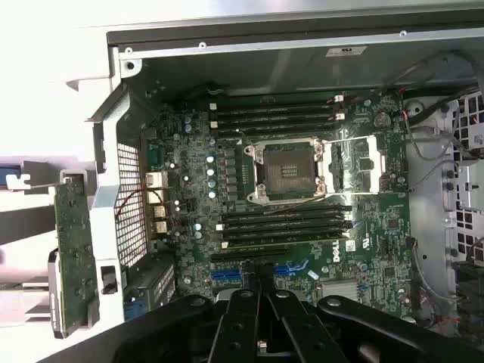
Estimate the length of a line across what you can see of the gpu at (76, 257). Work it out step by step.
Real span: about 16.1 cm
Opposite edges: (76, 176), (76, 329)
Apparent span = 329 - 176 = 153 px
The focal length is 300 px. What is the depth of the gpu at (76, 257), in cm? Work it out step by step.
Distance from the camera = focal length * real span / apparent span = 300 * 16.1 / 153 = 31.6 cm
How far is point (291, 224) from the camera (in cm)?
35.1
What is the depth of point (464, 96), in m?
0.340
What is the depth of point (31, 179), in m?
0.246
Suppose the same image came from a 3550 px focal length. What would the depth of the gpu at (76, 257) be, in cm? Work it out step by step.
Distance from the camera = focal length * real span / apparent span = 3550 * 16.1 / 153 = 373.6 cm
